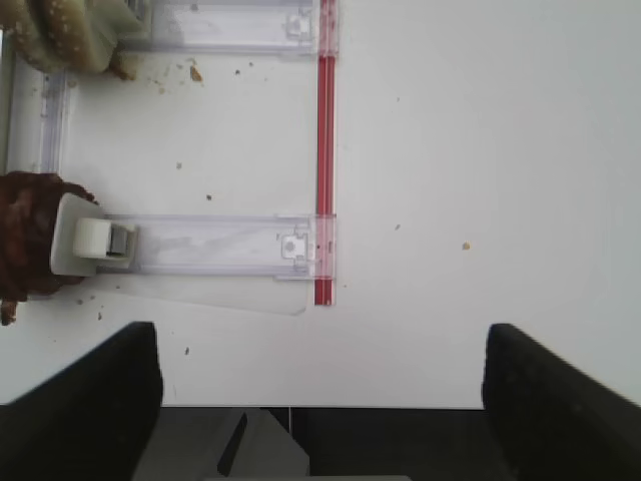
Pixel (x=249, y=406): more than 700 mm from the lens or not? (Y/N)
N

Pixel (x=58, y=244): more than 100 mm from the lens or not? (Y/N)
Y

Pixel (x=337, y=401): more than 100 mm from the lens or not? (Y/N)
Y

